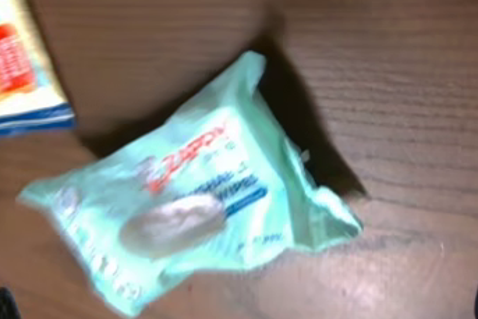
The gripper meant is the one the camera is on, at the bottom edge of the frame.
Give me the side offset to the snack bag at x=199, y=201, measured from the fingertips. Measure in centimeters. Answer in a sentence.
The lateral move that lines the hand up with the snack bag at x=199, y=201 is 1.3 cm to the left.

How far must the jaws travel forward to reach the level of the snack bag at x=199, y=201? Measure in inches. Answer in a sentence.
For the fingertips to be even with the snack bag at x=199, y=201, the arm must advance 2.7 in.

